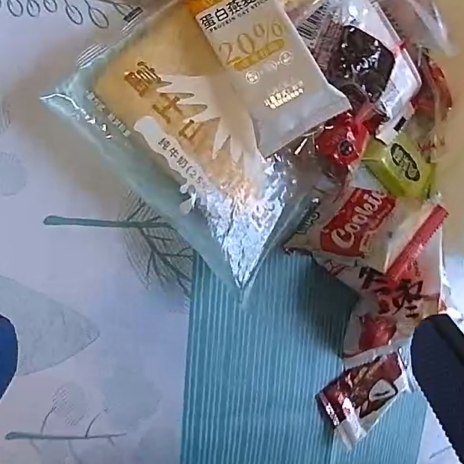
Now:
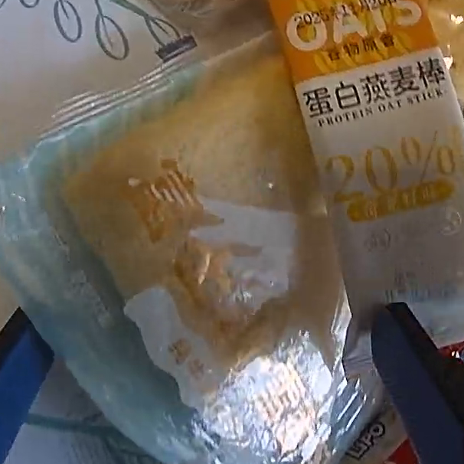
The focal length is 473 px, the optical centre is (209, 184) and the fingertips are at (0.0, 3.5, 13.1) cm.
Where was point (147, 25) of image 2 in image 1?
[115, 7]
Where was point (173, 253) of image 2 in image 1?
[151, 100]
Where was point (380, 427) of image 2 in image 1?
[315, 214]
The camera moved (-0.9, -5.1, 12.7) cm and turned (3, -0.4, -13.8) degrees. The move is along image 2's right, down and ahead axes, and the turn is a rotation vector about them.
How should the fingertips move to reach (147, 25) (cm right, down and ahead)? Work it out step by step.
In image 1: (115, 7)
Lens distortion: too large to triangulate
Estimated depth: about 14.4 cm
Right of the camera: about -2.0 cm
Down from the camera: about -5.1 cm
From the fingertips = (right, down, depth) - fingertips = (-2.0, -5.1, 14.4) - (0.0, 3.5, 13.1) = (-2.0, -8.6, 1.3) cm
If I closed now, would that point be between the fingertips? no
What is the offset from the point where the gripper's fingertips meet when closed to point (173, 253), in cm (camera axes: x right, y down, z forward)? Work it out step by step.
In image 1: (151, 100)
Lens distortion: small
With the camera's turn undone = (151, 100) rotated by (-3, 0.4, 13.8) degrees = (173, 114)
Parallax in y = 114 - 253 = -139 px
Pixels from centre = 114 - 184 = -70 px
Depth = (focal length * move down - pixels from centre * move ahead) / parallax = (473 * (-5.1) - (-70) * 12.7) / (-139) = (-2412.3 - (-889)) / (-139) = -1523.3 / (-139) = 11.0 cm
Right of the camera = (x - centre x) * depth / focal length = (173 - 209) * 11.0 / 473 = -0.8 cm
Down from the camera = (y - centre y) * depth / focal length = (253 - 184) * 11.0 / 473 = 1.6 cm
From the fingertips = (right, down, depth) - fingertips = (-0.8, 1.6, 11.0) - (0.0, 3.5, 13.1) = (-0.8, -1.9, -2.1) cm
If I closed now, would that point be between the fingertips? no
